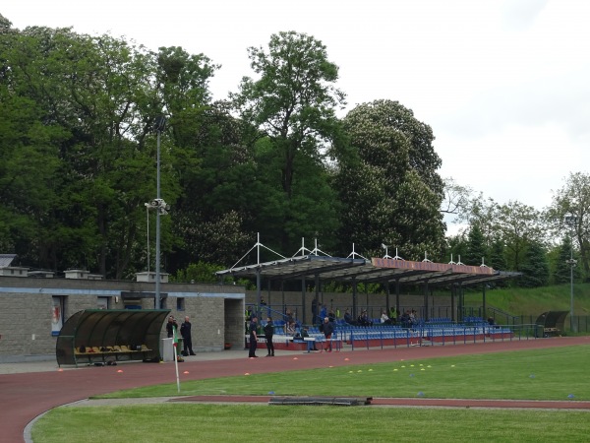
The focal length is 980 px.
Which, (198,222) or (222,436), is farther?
(198,222)

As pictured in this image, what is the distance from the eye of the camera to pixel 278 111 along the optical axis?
76.9m

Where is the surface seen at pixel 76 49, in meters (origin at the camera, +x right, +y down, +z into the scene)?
(-14.09, -11.05, 62.84)

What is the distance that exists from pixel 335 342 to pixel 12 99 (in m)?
24.1

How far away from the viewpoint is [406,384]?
25375 mm

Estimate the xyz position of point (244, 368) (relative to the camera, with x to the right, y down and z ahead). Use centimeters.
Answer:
(-181, 526, 3491)

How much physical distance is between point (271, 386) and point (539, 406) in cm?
856

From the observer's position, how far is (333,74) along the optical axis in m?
76.7

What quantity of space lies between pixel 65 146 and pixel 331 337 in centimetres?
2464

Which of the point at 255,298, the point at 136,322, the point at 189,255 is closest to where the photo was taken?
the point at 136,322

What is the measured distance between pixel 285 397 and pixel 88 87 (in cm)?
4683

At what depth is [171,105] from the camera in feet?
219

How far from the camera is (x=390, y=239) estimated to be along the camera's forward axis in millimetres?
79188

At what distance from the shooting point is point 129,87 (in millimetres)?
62562

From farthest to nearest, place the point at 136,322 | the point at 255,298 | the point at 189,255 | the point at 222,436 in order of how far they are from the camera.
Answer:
the point at 189,255 → the point at 255,298 → the point at 136,322 → the point at 222,436

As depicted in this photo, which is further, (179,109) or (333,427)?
(179,109)

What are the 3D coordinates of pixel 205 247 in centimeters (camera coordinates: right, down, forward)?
(-677, 196, 7344)

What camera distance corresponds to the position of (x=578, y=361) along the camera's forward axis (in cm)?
3597

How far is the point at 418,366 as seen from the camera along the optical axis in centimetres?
3447

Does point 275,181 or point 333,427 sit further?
point 275,181

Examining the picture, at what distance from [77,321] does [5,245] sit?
27259 mm

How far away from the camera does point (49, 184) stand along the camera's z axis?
60812 mm

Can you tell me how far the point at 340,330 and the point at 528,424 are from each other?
127ft
